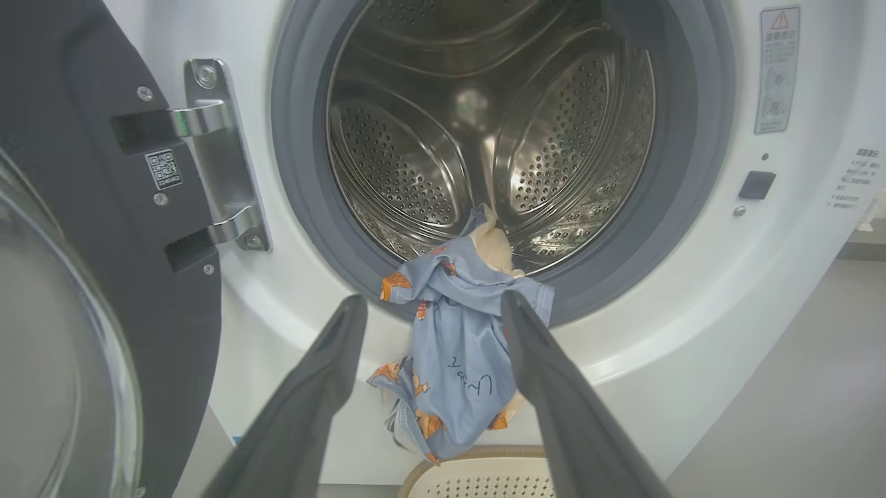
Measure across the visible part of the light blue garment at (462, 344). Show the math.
Actual size: about 15.3 cm
Edge pixels: (399, 269), (509, 400)
Size in pixels = sqrt((509 - 399)^2 + (400 - 269)^2) = 171 px
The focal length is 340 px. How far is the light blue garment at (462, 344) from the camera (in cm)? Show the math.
Depth = focal length * actual size / size in pixels = 340 * 15.3 / 171 = 30.4 cm
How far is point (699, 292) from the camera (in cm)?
30.4
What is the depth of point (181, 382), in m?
0.22
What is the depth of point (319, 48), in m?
0.21
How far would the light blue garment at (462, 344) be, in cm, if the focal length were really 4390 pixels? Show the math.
Depth = focal length * actual size / size in pixels = 4390 * 15.3 / 171 = 392.8 cm
